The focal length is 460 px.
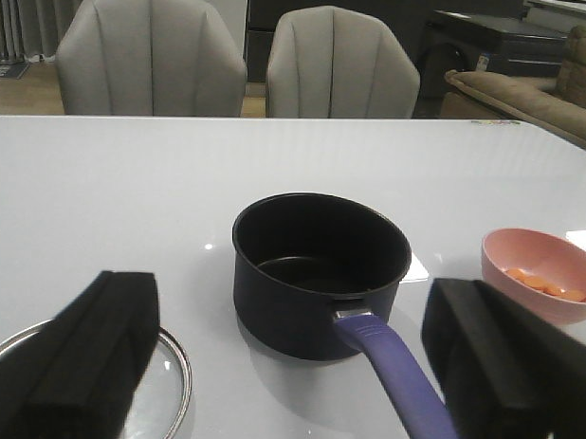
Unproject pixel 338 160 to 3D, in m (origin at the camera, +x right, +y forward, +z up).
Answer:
(0.079, 0.816, 0.104)

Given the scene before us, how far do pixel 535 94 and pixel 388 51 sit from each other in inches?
23.92

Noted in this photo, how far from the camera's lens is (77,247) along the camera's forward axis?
0.526m

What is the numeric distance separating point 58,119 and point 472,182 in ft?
2.409

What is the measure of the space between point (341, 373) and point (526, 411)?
0.357 m

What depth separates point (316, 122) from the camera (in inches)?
38.12

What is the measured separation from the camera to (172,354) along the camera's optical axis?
1.364 ft

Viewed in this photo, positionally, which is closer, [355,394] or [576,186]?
[355,394]

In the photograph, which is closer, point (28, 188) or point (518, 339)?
point (518, 339)

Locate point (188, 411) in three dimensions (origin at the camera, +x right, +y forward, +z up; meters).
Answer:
(-0.082, 0.373, -0.150)

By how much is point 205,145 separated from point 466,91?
4.502 feet

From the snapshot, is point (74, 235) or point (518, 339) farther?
point (74, 235)

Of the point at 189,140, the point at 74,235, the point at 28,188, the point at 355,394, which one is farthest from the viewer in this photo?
the point at 189,140

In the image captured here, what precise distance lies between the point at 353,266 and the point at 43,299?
0.315m

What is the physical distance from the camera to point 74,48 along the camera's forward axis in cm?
112.7

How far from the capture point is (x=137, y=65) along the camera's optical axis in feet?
4.165

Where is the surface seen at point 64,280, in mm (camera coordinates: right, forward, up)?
(-233, 481, -62)

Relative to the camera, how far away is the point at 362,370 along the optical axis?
421 millimetres

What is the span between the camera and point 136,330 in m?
0.093

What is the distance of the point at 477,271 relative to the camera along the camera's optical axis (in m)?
0.574

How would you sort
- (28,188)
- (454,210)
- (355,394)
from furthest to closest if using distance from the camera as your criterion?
(454,210), (28,188), (355,394)

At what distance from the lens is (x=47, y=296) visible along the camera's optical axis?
1.507 ft

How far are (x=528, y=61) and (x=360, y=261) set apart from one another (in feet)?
6.128
